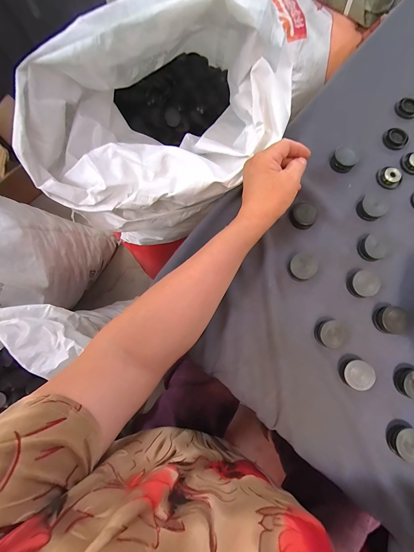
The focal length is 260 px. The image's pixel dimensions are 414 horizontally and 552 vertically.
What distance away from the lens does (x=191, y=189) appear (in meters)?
0.360

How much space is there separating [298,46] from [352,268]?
634mm

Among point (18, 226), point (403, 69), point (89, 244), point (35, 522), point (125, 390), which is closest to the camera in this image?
point (35, 522)

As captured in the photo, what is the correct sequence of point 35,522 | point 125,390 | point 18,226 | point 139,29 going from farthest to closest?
point 18,226 > point 139,29 > point 125,390 > point 35,522

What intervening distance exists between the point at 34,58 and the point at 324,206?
0.417 meters

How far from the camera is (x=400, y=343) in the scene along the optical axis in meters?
0.319

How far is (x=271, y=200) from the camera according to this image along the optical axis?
0.296 meters

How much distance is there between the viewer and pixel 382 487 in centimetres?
28.4

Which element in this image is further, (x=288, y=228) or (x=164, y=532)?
(x=288, y=228)

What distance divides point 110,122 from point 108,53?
13.5cm

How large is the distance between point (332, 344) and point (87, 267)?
2.154ft

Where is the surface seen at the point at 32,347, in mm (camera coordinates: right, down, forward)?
(-253, 104, 378)

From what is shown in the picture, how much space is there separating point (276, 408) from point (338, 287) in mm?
169

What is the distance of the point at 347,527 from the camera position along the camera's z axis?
0.333 metres

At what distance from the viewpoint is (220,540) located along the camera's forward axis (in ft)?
0.680

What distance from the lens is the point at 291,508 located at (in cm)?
25.2

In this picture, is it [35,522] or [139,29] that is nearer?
[35,522]

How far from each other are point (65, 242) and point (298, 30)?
0.789 meters

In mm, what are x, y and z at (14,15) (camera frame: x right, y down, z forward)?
(-581, -788, 787)

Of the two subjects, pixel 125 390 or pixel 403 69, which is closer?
pixel 125 390

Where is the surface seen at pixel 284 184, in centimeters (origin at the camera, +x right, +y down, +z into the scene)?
(8.8, -10.5, 29.7)

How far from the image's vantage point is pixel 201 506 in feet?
0.736

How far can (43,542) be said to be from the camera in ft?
0.510
